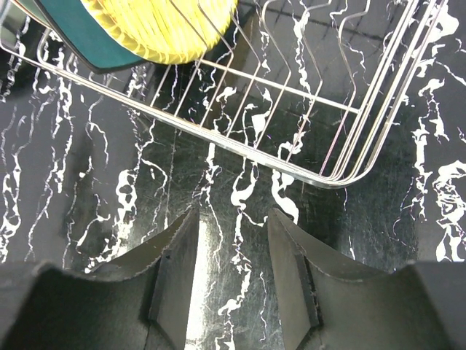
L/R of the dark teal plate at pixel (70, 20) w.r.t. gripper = left
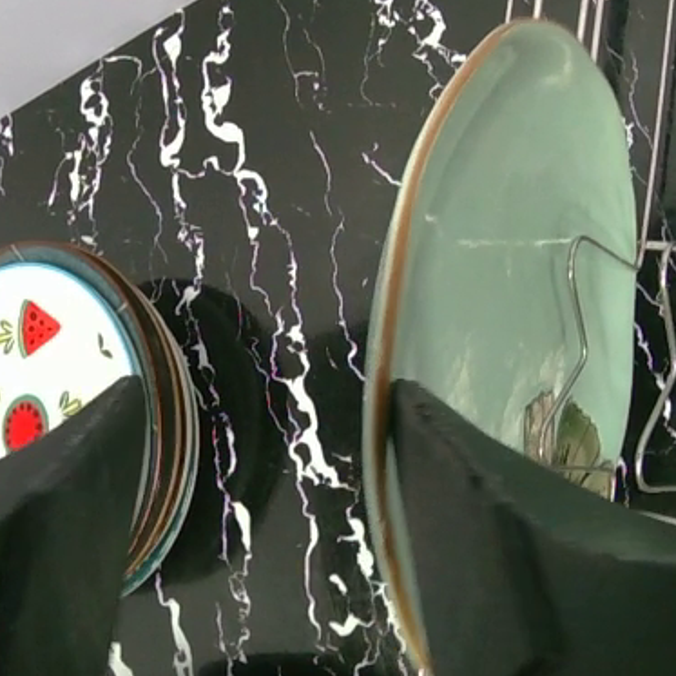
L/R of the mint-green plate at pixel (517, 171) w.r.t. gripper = right
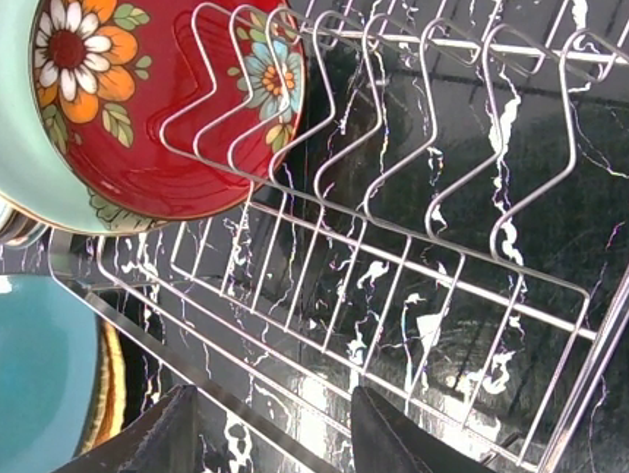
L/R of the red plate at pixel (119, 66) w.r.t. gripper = left
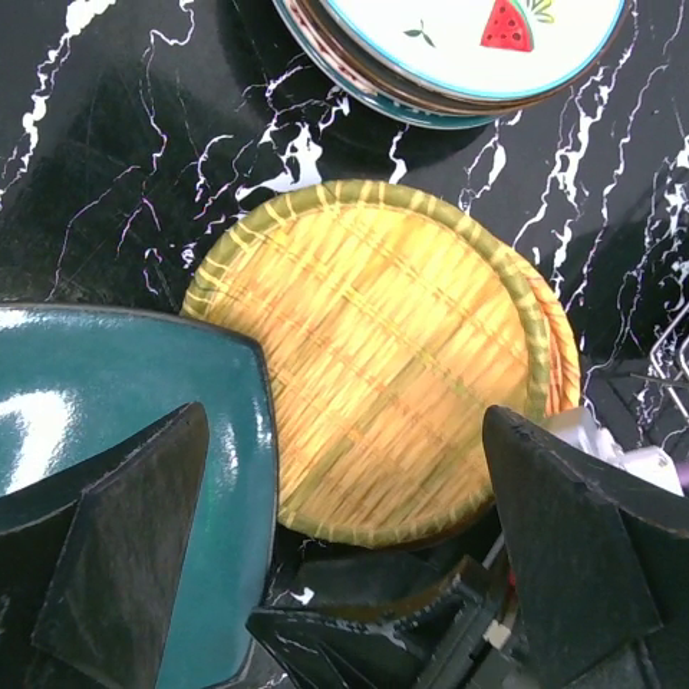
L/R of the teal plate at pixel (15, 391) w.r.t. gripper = left
